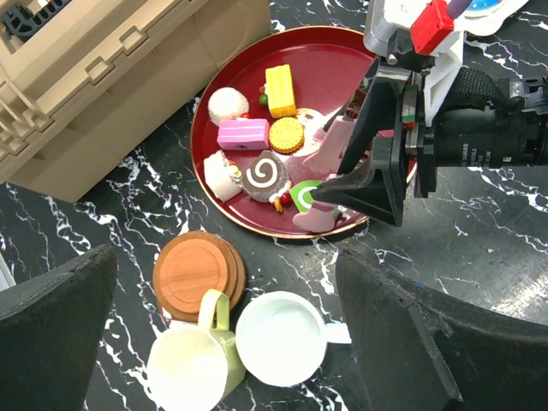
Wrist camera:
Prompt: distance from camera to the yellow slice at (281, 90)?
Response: About 491 millimetres.

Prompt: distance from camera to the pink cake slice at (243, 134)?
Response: About 490 millimetres.

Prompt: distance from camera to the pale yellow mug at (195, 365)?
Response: About 353 millimetres.

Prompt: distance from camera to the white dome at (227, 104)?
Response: About 511 millimetres.

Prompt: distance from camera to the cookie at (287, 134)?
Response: About 489 millimetres.

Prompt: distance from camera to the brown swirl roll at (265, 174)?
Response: About 460 millimetres.

